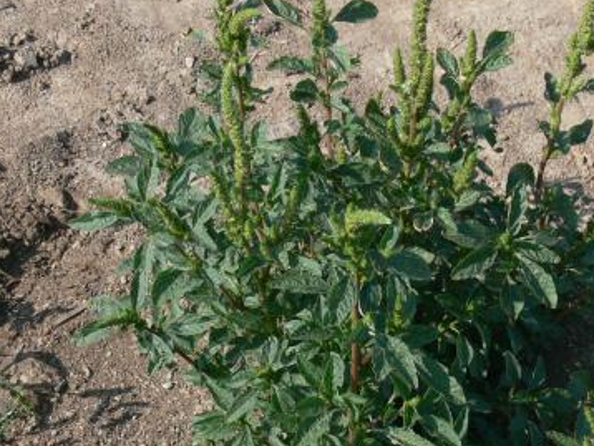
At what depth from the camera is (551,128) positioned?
10.0ft

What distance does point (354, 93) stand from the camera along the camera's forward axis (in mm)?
4697

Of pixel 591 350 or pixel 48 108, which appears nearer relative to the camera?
pixel 591 350

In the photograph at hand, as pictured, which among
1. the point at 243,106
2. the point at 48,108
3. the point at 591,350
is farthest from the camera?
the point at 48,108

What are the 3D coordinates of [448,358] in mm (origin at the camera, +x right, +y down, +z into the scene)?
(474, 425, 3098)

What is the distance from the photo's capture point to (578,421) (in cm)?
270

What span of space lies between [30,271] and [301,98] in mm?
1788

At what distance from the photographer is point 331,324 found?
241 cm

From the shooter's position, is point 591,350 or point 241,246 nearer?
point 241,246

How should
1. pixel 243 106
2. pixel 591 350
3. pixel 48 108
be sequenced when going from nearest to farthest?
pixel 243 106
pixel 591 350
pixel 48 108

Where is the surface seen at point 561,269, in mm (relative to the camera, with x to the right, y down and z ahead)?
(863, 151, 3212)

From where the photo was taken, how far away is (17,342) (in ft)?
13.1

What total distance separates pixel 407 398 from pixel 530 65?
2468 mm

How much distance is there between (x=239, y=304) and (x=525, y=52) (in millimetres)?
2613

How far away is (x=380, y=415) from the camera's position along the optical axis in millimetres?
2790

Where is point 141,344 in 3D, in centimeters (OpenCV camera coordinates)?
(-41, 32, 272)

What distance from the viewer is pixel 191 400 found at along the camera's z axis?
3.80 metres

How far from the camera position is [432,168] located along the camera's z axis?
2767mm

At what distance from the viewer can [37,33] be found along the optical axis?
5117 mm

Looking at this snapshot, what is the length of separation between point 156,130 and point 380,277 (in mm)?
657

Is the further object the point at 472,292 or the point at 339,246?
the point at 472,292

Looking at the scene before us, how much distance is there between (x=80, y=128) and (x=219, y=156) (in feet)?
7.12

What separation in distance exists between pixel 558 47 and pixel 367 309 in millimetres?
2775
